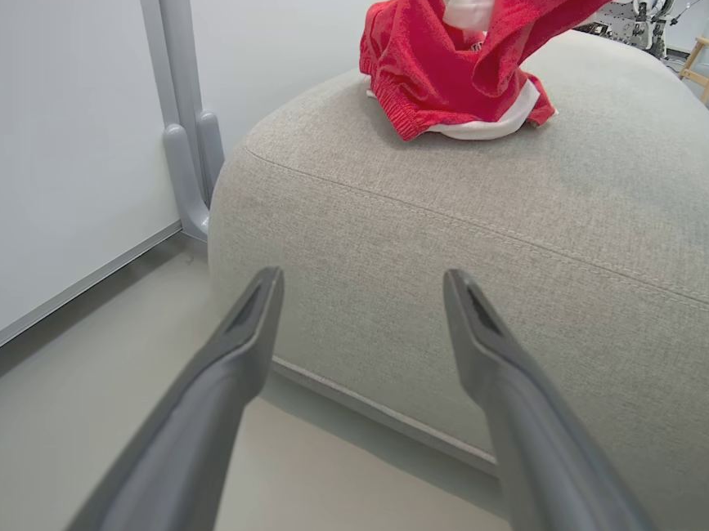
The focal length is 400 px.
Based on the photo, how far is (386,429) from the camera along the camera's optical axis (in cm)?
50.5

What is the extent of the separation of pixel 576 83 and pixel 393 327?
0.38m

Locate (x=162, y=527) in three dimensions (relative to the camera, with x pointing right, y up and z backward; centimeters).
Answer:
(-2.5, -3.5, -5.1)

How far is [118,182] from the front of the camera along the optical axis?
1.766 feet

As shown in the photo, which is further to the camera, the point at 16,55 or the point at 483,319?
the point at 16,55

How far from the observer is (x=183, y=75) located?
569 millimetres

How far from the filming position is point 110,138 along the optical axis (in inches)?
19.75

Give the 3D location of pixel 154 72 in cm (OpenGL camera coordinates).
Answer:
(-27.1, 26.3, -52.4)

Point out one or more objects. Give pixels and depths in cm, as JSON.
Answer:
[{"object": "seat", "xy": [522, 247], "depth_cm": 28.2}, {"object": "grey post", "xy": [188, 140], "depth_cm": 62.3}]

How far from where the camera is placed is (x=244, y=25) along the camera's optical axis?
2.091 feet

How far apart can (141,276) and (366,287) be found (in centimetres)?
50.3

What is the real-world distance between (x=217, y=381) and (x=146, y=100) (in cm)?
58.1

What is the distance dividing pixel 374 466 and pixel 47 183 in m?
0.51

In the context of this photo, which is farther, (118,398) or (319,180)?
(118,398)

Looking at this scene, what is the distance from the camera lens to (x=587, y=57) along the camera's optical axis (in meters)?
0.57

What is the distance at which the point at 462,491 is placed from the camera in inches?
17.92

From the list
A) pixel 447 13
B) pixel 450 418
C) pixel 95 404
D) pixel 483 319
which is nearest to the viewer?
pixel 483 319

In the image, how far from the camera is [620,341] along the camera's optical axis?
268mm
